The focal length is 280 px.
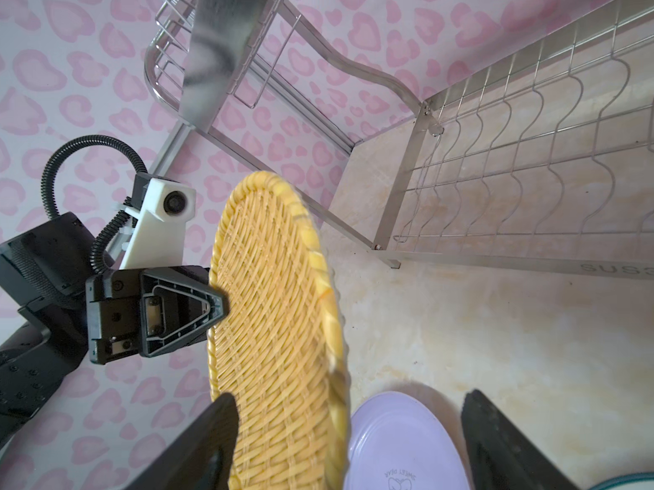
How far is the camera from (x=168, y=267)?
0.249 meters

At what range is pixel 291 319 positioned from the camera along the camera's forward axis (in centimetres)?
12.8

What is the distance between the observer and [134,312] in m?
0.239

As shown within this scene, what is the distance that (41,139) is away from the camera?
58.1 cm

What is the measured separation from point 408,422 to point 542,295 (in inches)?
8.01

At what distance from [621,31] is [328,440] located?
495 mm

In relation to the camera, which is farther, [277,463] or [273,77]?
[273,77]

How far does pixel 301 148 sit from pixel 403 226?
46.6 cm

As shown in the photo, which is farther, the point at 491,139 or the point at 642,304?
the point at 491,139

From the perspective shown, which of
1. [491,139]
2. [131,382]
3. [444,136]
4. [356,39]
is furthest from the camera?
[131,382]

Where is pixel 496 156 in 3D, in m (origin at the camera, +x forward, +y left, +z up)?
(0.395, -0.249, 0.120)

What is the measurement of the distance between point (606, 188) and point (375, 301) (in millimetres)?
329

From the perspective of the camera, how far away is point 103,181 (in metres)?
0.626

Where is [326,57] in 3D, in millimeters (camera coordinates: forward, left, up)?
(410, -1, 254)

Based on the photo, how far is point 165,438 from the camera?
26.92 inches

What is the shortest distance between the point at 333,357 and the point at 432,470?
0.984ft

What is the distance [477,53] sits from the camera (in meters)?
0.491

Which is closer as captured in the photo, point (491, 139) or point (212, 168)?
point (491, 139)

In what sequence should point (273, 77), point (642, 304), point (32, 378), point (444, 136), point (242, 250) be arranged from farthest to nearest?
point (273, 77) → point (444, 136) → point (32, 378) → point (642, 304) → point (242, 250)

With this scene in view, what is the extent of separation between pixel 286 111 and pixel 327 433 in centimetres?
84.7

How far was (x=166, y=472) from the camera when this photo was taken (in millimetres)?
66

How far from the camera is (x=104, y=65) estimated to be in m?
0.623

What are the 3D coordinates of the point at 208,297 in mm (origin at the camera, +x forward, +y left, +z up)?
(219, 89, -37)
